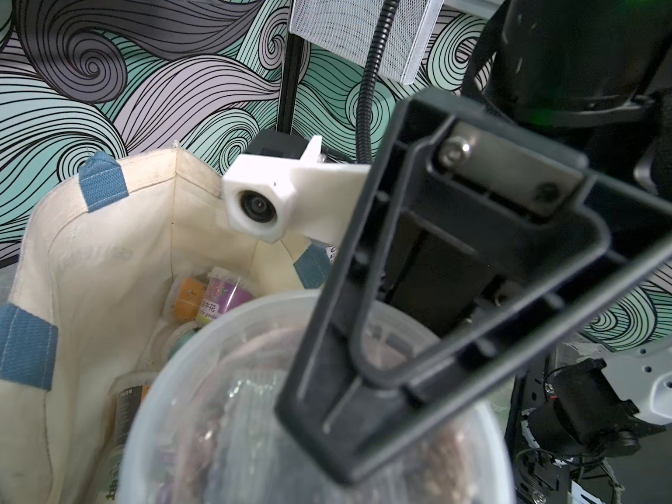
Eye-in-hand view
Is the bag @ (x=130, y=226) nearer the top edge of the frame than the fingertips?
Yes.
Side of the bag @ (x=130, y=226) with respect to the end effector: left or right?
Left.
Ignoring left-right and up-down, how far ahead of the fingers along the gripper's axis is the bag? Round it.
22 cm.
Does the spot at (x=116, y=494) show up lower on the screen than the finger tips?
Yes.
